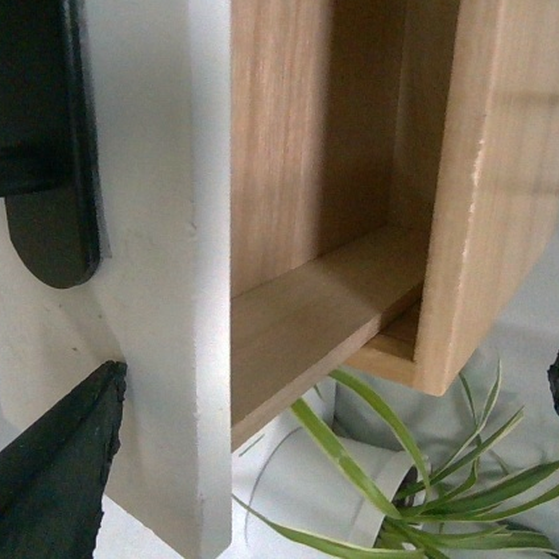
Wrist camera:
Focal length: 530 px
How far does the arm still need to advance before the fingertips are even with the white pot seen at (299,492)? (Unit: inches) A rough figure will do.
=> 9
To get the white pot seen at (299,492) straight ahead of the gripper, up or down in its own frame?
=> down
